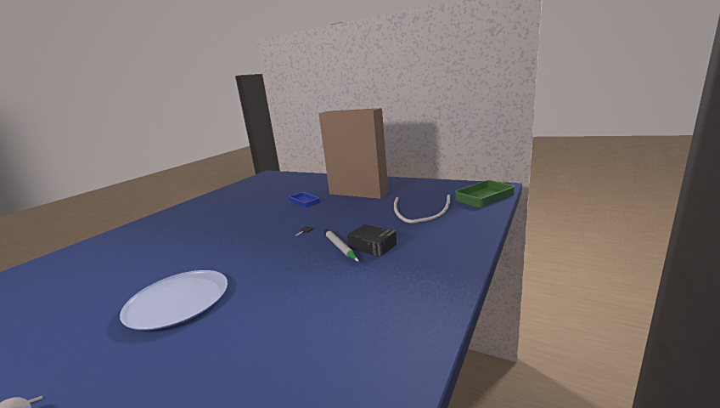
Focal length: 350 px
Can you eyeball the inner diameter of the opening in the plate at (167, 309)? Approximately 14 centimeters
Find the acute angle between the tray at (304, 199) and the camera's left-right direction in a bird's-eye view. Approximately 51 deg
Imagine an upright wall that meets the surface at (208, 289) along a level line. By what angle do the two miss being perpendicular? Approximately 0 deg
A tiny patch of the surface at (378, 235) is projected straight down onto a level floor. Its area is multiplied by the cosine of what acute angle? Approximately 1 deg
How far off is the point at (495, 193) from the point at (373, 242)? Approximately 34 centimeters
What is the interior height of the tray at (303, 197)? Approximately 1 centimeter
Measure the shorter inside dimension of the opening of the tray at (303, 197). Approximately 4 centimeters
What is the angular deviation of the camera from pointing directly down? Approximately 70 deg
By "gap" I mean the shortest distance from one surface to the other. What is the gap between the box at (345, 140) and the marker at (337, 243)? Approximately 22 centimeters
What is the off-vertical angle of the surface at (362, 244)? Approximately 0 deg
